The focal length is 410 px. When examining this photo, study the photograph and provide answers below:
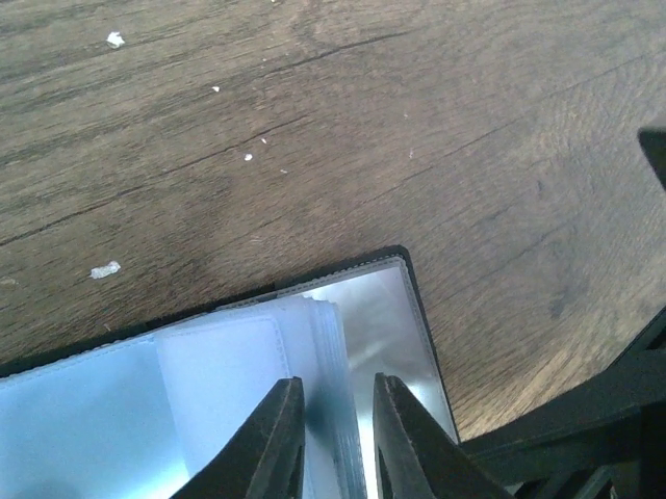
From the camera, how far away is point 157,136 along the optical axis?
13.9cm

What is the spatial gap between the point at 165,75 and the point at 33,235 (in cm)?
6.8

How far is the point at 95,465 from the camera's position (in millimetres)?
118

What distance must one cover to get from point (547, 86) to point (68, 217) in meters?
0.228

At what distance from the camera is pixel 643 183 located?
236 millimetres

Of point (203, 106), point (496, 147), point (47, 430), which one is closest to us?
point (47, 430)

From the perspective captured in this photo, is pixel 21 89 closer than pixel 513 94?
Yes

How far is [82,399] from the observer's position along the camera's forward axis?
11.9 centimetres

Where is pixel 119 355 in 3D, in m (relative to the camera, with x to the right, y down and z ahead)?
(-0.067, 0.031, 0.125)

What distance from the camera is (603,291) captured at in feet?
0.700

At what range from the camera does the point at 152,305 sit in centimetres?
13.2

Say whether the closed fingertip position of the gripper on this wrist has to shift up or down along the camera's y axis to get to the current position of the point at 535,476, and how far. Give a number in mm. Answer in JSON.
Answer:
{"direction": "down", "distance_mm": 21}

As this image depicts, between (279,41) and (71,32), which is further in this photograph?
(279,41)

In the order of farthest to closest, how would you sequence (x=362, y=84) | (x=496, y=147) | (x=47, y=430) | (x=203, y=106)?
(x=496, y=147) > (x=362, y=84) > (x=203, y=106) > (x=47, y=430)

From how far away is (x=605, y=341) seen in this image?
21.0 centimetres

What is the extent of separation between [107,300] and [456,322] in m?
0.134

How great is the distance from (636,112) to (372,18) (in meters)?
0.176

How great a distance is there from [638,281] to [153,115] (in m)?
0.255

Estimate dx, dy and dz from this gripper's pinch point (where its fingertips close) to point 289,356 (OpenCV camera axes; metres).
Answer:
(-0.016, -0.001, 0.040)

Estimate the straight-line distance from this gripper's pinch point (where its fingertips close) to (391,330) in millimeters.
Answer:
71

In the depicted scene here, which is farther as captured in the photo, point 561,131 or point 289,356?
point 561,131

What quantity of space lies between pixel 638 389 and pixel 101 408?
14.5 centimetres

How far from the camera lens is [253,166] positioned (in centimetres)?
15.0

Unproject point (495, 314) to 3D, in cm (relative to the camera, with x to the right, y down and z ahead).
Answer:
(7.2, 2.8, 18.5)

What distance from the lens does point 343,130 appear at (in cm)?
16.6

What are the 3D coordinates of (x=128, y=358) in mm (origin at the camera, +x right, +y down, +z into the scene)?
(-65, 33, 125)

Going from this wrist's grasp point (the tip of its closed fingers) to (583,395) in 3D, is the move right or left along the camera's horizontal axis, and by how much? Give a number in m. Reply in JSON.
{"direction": "right", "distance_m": 0.061}
